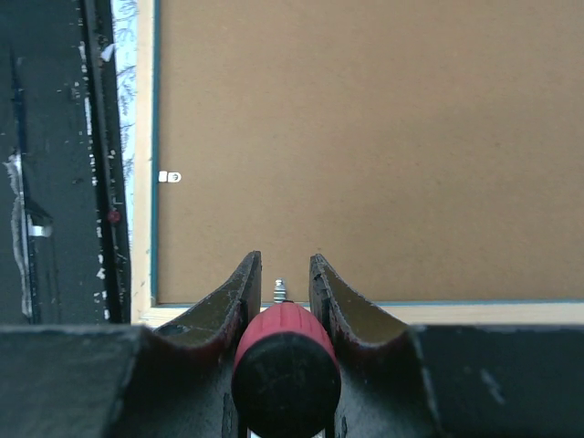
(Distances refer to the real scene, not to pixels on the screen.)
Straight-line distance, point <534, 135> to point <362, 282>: 6 inches.
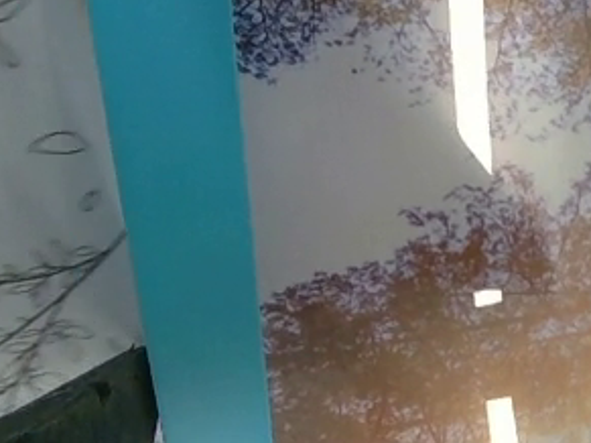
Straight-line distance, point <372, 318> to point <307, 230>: 1 inch.
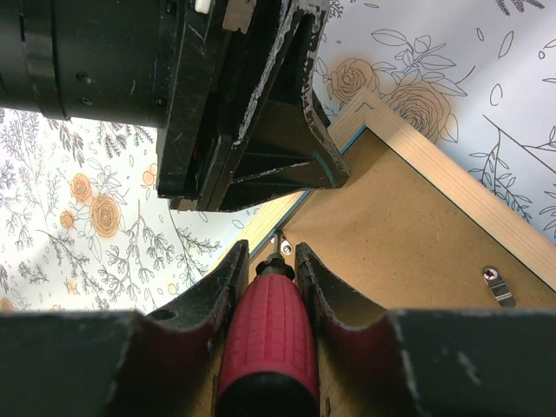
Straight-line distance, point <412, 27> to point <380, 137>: 3 inches.
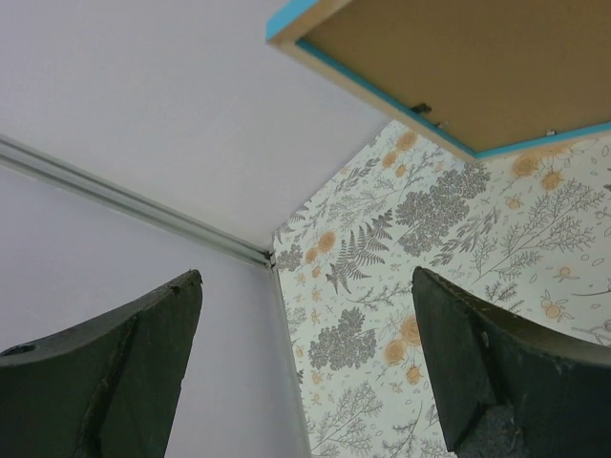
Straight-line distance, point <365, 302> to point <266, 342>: 9 inches.
